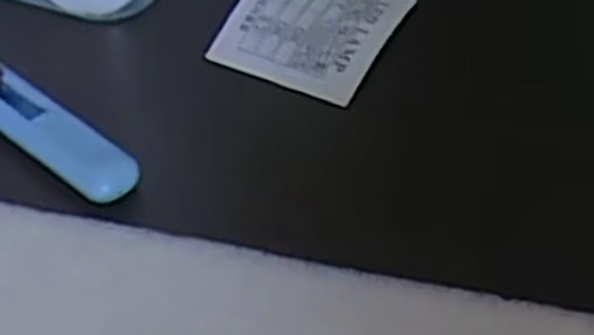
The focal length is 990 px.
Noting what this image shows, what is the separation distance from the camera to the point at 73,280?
208 millimetres

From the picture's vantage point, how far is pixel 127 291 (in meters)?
0.21

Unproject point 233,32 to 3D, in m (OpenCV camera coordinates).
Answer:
(-0.018, -0.038, 0.278)

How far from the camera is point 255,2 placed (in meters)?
0.28

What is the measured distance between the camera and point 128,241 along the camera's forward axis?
217mm

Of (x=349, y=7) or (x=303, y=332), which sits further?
(x=349, y=7)

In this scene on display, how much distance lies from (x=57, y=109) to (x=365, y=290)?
9.2 cm

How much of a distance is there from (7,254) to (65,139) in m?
0.04

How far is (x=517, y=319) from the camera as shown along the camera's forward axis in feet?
0.68

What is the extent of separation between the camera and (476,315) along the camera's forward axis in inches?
8.14

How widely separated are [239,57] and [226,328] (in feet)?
0.31

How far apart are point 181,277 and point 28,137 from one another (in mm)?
60

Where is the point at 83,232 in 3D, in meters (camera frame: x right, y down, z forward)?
(-0.047, 0.014, 0.219)

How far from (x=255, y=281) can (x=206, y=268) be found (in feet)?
0.04

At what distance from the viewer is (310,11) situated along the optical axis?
28.3 cm

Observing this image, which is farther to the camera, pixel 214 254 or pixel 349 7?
pixel 349 7

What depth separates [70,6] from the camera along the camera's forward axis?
0.29 metres

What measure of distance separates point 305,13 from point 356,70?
2.5cm

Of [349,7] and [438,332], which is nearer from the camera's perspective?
[438,332]

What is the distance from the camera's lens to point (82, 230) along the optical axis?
0.22 meters

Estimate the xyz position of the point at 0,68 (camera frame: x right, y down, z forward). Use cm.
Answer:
(-7.6, -2.5, 25.7)
